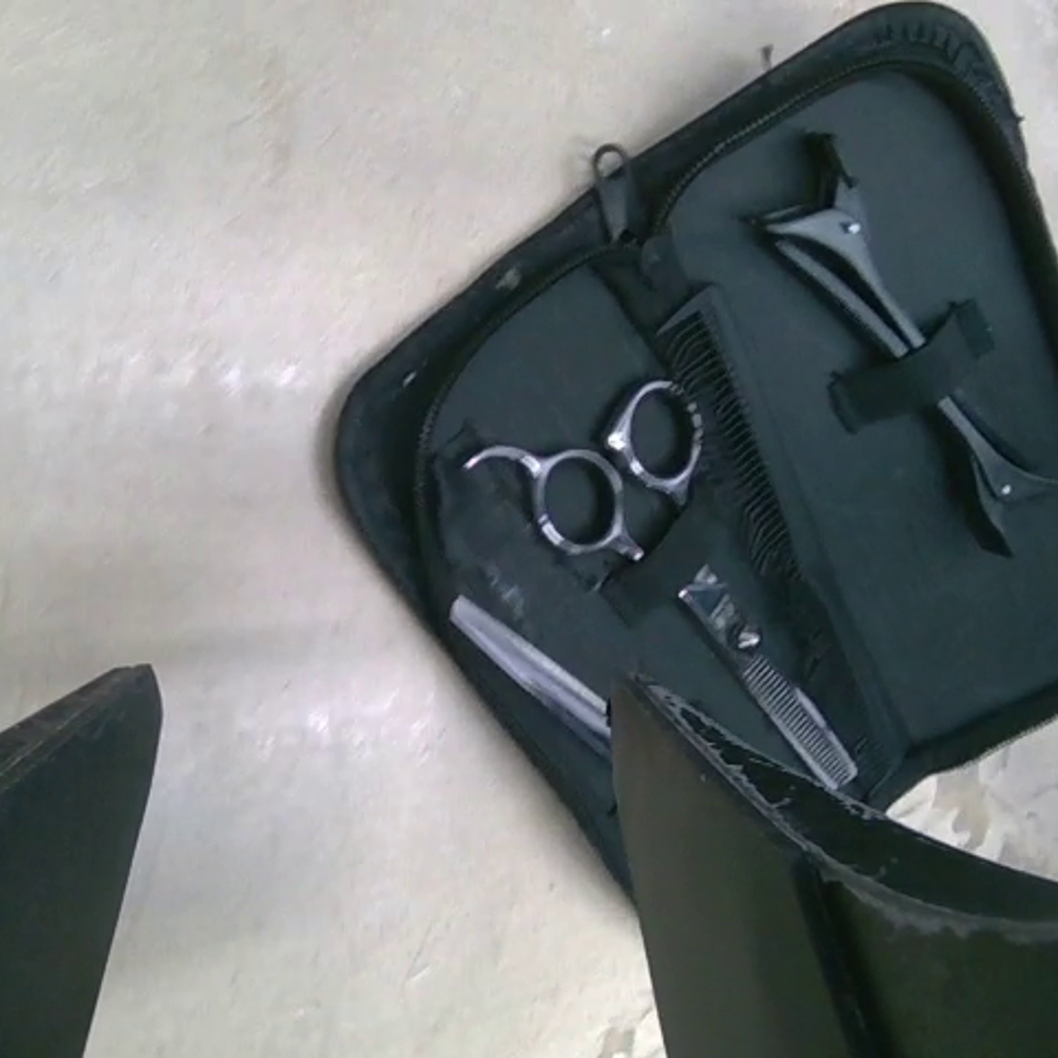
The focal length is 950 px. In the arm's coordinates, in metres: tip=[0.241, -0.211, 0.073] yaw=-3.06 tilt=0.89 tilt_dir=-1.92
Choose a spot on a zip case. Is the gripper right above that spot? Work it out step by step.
Zip case: pixel (737, 472)
Spot straight below the gripper: (256, 634)
Error right in the picture ≈ 0.129 m
Error up in the picture ≈ 0.036 m
Picture right, in the arm's axes = (cos(yaw), sin(yaw)) = (cos(-3.06), sin(-3.06)) = (-0.997, -0.082)
Picture up, in the arm's axes = (-sin(yaw), cos(yaw)) = (0.082, -0.997)
Move = error right × picture right + error up × picture up = 0.129 × (-0.997, -0.082) + 0.036 × (0.082, -0.997) = (-0.126, -0.046) m
Target = tip + move = (0.241, -0.211) + (-0.126, -0.046) = (0.115, -0.257) m
Length of the move = √((-0.126)² + (-0.046)²) = 0.134 m
Lined up (within 0.02 m)? 0.134 ≥ 0.02, so no
